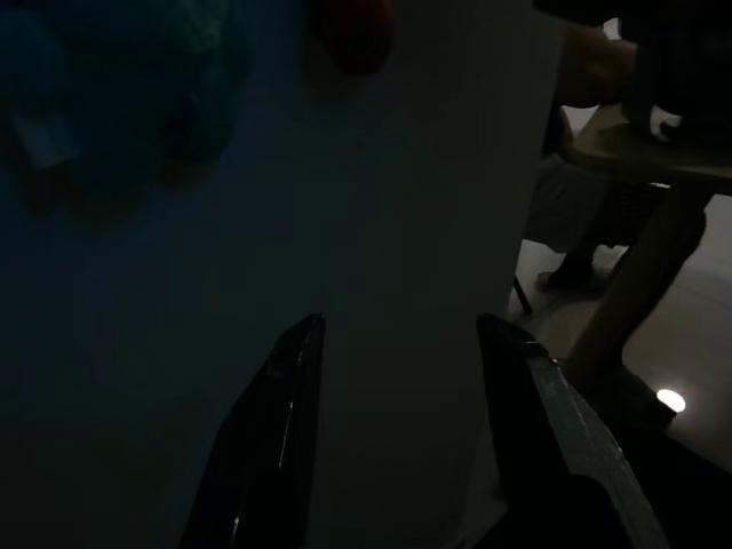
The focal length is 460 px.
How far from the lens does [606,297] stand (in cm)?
88.3

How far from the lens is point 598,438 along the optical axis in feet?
0.23

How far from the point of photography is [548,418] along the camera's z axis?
0.07 m

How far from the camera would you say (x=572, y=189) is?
896 mm

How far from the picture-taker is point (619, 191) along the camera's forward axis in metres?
0.89

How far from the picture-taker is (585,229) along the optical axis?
3.015 ft

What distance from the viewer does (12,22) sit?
0.12 metres

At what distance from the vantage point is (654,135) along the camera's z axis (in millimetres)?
559

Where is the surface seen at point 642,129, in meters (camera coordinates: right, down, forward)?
(0.345, -0.188, 0.571)

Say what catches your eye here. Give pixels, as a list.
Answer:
- wooden stool (663, 254)
